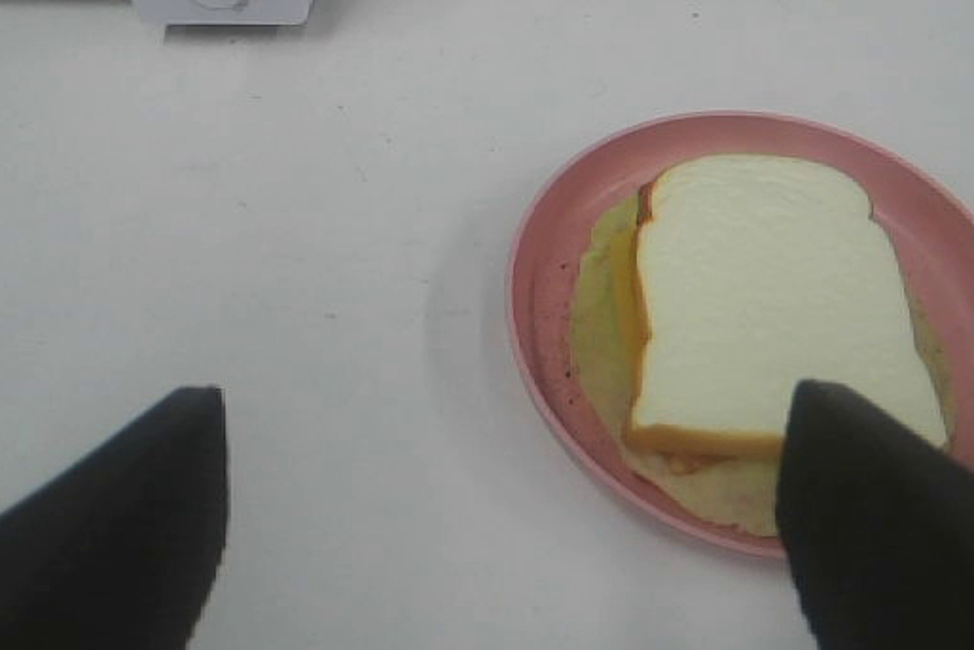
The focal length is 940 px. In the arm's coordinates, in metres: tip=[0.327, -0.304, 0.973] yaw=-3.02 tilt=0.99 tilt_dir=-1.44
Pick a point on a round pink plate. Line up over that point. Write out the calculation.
Round pink plate: at (552, 264)
Spot straight below the gripper: below the image
Error right in the image ≈ 0.023 m
Error up in the image ≈ 0.182 m
Image right, in the arm's axes = (cos(yaw), sin(yaw)) = (cos(-3.02), sin(-3.02)) = (-0.993, -0.121)
Image up, in the arm's axes = (-sin(yaw), cos(yaw)) = (0.121, -0.993)
Move = error right × image right + error up × image up = 0.023 × (-0.993, -0.121) + 0.182 × (0.121, -0.993) = (-0.001, -0.184) m
Target = tip + move = (0.327, -0.304) + (-0.001, -0.184) = (0.326, -0.488) m
Length of the move = √((-0.001)² + (-0.184)²) = 0.184 m
Already lined up (within 0.02 m)? 0.184 ≥ 0.02, so no
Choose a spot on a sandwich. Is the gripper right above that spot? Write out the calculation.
Sandwich: at (760, 321)
Spot straight below the gripper: below the image
Error right in the image ≈ 0.097 m
Error up in the image ≈ 0.125 m
Image right, in the arm's axes = (cos(yaw), sin(yaw)) = (cos(-3.02), sin(-3.02)) = (-0.993, -0.121)
Image up, in the arm's axes = (-sin(yaw), cos(yaw)) = (0.121, -0.993)
Move = error right × image right + error up × image up = 0.097 × (-0.993, -0.121) + 0.125 × (0.121, -0.993) = (-0.081, -0.136) m
Target = tip + move = (0.327, -0.304) + (-0.081, -0.136) = (0.246, -0.440) m
Length of the move = √((-0.081)² + (-0.136)²) = 0.158 m
Lined up (within 0.02 m)? 0.158 ≥ 0.02, so no
